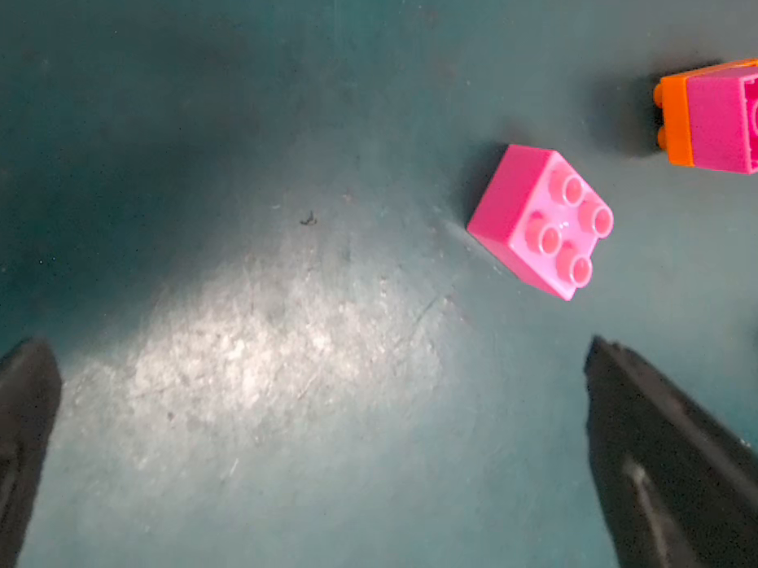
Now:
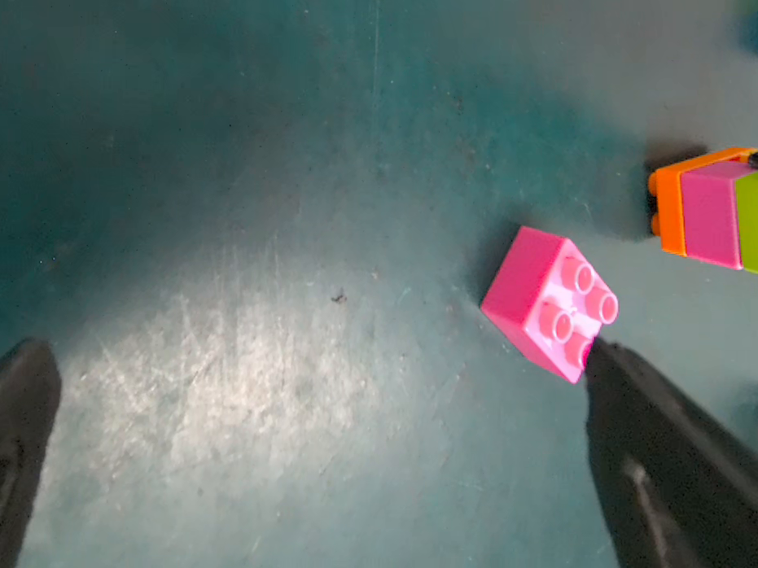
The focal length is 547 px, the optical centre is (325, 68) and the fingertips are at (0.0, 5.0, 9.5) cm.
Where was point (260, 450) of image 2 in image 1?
[231, 375]
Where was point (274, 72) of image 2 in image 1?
out of view
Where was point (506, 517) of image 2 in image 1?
[506, 440]
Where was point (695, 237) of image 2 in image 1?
[703, 146]
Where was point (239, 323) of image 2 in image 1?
[201, 248]
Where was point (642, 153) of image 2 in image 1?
[646, 65]
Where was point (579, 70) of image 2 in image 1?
out of view
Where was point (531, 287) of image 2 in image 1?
[519, 203]
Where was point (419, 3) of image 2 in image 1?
out of view
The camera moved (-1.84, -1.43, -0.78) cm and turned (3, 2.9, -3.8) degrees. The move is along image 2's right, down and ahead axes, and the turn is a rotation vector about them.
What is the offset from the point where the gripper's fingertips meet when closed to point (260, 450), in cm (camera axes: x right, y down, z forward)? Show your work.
Same point in image 1: (231, 375)
Lens distortion: small
Without the rotation = (231, 375) rotated by (-3, -2.9, 3.8) degrees = (177, 409)
Disparity in x = 177 - 260 = -83 px
Pixels from centre = 177 - 325 = -148 px
Depth = (focal length × move right - pixels from centre × move ahead) / disparity = (547 × (-1.84) - (-148) × (-0.78)) / (-83) = (-1006.48 - 115.44) / (-83) = -1121.92 / (-83) = 13.5 cm
Right of the camera ≈ -1.6 cm
Down from the camera ≈ 8.8 cm
Offset = (right, down, depth) - fingertips = (-1.6, 8.8, 13.5) - (0.0, 5.0, 9.5) = (-1.6, 3.8, 4.0) cm
Would the fingertips close on that exact spot? no
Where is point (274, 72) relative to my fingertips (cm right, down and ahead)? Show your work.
Same point in image 1: out of view, so can't triangulate
Estimated depth ≈ 14.4 cm
Right of the camera = (x - centre x) × depth / focal length = (274 - 325) × 14.4 / 547 = -1.3 cm
Down from the camera = (y - centre y) × depth / focal length = (72 - 68) × 14.4 / 547 = 0.1 cm
Offset = (right, down, depth) - fingertips = (-1.3, 0.1, 14.4) - (0.0, 5.0, 9.5) = (-1.3, -4.9, 4.9) cm
Would the fingertips close on that exact spot? no
